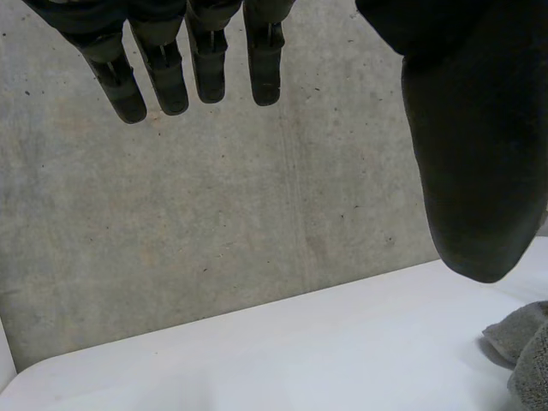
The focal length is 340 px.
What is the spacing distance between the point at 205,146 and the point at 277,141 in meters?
0.146

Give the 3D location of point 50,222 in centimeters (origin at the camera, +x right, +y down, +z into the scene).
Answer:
(-40.1, 2.5, 59.5)

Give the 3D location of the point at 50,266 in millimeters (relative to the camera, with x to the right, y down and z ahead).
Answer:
(-407, 106, 603)

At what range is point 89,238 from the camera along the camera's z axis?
614 mm

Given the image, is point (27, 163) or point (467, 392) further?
point (27, 163)

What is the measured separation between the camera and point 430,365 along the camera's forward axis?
1.440ft

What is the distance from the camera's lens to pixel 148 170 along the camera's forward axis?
626 mm

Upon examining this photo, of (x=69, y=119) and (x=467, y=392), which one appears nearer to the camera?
(x=467, y=392)

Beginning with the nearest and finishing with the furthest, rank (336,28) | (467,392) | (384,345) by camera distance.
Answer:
(467,392) < (384,345) < (336,28)

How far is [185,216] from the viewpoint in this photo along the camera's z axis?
653mm

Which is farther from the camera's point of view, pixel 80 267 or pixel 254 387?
pixel 80 267

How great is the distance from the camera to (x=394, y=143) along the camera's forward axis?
0.750 metres

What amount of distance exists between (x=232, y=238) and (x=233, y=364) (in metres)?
0.247

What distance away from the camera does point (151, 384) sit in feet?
1.610

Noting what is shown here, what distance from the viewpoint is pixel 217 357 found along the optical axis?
53.7 centimetres

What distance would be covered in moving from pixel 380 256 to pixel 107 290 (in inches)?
22.88

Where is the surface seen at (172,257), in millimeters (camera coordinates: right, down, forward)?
(-200, 96, 656)

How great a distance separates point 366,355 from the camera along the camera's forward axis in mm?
483

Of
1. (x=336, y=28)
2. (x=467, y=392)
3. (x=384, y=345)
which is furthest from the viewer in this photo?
(x=336, y=28)

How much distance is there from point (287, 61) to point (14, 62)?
47.2 cm

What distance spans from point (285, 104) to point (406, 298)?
44.7 cm

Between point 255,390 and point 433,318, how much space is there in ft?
1.031

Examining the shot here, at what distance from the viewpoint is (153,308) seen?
0.659 metres
